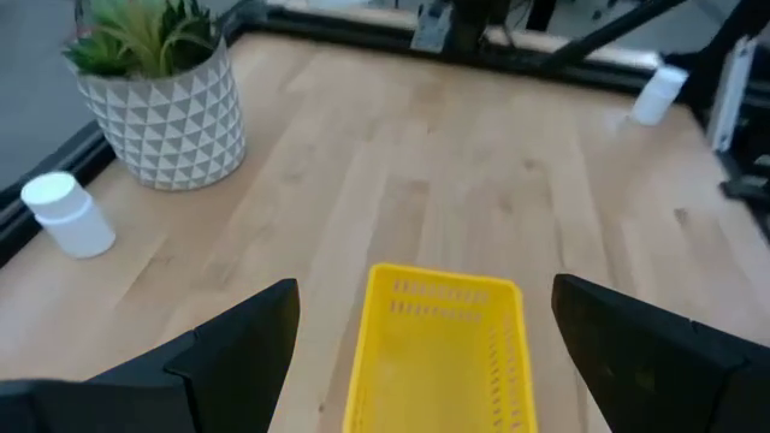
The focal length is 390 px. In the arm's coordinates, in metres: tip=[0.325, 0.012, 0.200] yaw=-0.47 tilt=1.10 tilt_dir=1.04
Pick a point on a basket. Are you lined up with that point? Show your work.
Basket: pixel (439, 349)
Going straight down, the gripper lands: below the image
Error right in the image ≈ 0.053 m
Error up in the image ≈ 0.079 m
Image right, in the arm's axes = (cos(yaw), sin(yaw)) = (cos(-0.47), sin(-0.47)) = (0.892, -0.453)
Image up, in the arm's axes = (-sin(yaw), cos(yaw)) = (0.453, 0.892)
Move = error right * image right + error up * image up = 0.053 * (0.892, -0.453) + 0.079 * (0.453, 0.892) = (0.083, 0.046) m
New position = tip + move = (0.325, 0.012) + (0.083, 0.046) = (0.408, 0.058) m
Length of the move = sqrt(0.083^2 + 0.046^2) = 0.095 m
Lined up (within 0.02 m)? 0.095 >= 0.02, so no
